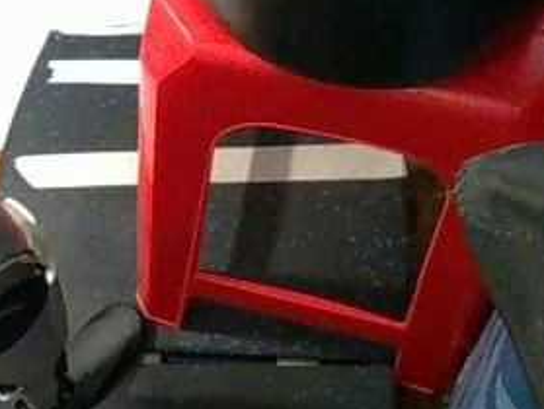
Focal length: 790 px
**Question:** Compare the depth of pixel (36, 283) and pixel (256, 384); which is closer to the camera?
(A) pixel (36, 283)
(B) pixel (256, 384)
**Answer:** (A)

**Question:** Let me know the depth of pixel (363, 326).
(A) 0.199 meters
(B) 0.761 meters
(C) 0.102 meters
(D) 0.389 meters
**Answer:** (B)

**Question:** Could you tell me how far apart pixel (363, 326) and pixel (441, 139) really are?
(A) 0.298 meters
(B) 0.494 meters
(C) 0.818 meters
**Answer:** (A)

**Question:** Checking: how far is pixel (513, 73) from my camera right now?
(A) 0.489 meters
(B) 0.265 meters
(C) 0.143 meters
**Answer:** (A)

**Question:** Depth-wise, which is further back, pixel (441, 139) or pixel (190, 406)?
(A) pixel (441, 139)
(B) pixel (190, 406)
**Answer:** (B)

